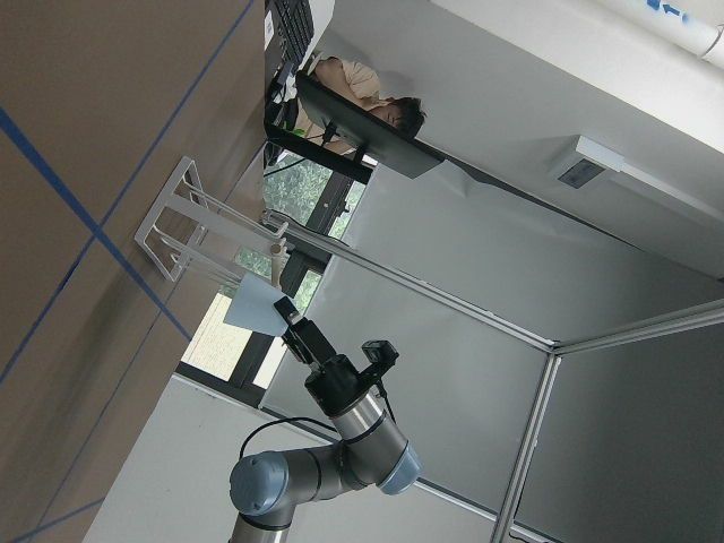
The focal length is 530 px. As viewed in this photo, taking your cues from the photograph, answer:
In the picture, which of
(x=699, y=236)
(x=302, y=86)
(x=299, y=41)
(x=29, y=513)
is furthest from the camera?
(x=699, y=236)

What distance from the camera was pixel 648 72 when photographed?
87.90 inches

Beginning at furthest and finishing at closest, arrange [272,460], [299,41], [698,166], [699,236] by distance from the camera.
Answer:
1. [699,236]
2. [698,166]
3. [299,41]
4. [272,460]

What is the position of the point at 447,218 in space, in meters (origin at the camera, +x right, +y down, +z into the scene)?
(0.490, -0.322, 3.040)

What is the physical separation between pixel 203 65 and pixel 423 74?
209.6cm

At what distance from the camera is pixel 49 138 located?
412mm

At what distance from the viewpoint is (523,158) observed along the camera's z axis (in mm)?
2828

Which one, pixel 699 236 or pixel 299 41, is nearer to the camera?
pixel 299 41

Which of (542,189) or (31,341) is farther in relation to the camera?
(542,189)

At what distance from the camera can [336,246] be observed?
1425 millimetres

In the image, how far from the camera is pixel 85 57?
0.410 meters

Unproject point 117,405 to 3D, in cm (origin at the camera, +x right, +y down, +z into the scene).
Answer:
(-43.9, 23.4, 94.1)

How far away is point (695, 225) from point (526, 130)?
104.9 centimetres

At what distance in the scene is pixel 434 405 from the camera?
268.5 centimetres

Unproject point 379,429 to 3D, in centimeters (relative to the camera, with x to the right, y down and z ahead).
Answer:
(2.4, 22.0, 74.7)

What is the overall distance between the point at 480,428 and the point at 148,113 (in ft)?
8.138

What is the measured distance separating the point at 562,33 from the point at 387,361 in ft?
6.580

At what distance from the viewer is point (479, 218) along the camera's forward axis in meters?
3.064

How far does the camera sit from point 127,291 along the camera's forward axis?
730mm

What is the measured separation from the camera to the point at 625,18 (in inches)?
88.41

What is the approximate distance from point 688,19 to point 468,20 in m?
0.905

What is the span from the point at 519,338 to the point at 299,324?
901 millimetres

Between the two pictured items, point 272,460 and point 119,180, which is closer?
point 119,180
